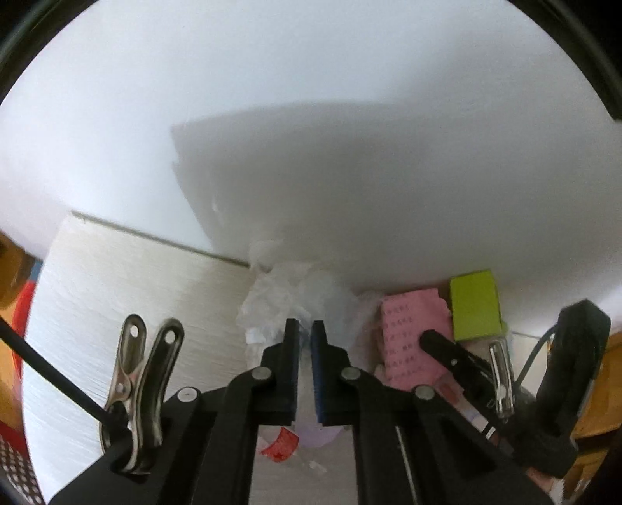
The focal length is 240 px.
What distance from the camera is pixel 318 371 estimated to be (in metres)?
0.09

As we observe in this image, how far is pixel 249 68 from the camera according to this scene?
0.218ft

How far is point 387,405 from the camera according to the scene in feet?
0.21

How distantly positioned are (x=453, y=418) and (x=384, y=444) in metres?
0.03

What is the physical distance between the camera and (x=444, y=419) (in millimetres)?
55

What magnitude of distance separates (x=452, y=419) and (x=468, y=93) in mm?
120

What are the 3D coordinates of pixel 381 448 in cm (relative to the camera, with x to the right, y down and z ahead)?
(2.1, 4.9, 4.6)

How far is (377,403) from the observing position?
0.07m

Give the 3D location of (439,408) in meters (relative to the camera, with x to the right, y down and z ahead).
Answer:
(0.045, 0.048, 0.059)

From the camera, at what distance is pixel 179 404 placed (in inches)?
2.47

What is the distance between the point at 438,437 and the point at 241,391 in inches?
2.59

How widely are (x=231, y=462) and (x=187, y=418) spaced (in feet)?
0.08

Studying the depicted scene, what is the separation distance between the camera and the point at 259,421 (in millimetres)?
70

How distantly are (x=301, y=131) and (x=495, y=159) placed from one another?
9.8 cm

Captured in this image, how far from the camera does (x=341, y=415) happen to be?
69 mm

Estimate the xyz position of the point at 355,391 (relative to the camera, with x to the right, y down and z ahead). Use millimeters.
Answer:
(19, 46, 75)

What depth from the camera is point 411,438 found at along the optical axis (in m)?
0.06
